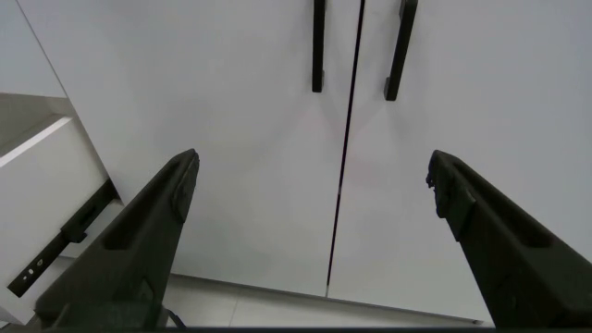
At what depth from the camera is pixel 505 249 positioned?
77mm

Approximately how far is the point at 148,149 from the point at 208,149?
9.9cm

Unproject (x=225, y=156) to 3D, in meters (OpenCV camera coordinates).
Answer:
(-0.099, -0.015, 0.436)

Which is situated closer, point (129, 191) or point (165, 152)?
point (165, 152)

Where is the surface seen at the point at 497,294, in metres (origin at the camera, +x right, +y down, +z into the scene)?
(0.056, 0.035, 0.081)

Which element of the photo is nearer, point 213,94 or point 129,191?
point 213,94

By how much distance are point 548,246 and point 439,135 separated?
312 millimetres

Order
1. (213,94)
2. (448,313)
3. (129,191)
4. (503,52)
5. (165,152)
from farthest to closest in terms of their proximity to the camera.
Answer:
(448,313), (129,191), (165,152), (213,94), (503,52)

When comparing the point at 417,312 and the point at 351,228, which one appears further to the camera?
the point at 417,312

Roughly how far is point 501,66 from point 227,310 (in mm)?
692

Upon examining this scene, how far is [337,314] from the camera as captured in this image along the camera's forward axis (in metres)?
0.677

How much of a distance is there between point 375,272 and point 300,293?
210mm

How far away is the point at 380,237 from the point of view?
499 mm

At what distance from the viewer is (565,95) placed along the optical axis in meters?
0.307

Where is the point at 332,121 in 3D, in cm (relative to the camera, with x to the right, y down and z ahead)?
(4.8, -5.7, 37.1)

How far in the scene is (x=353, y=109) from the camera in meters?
0.356

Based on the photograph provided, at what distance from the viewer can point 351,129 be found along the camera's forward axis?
0.374 meters

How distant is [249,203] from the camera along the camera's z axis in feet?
1.627

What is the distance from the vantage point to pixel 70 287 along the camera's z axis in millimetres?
64

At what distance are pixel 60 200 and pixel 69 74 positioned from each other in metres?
0.202

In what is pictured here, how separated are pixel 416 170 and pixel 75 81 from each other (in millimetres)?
469

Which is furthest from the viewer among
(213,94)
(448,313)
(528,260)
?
(448,313)

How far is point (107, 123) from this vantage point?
43.3 centimetres
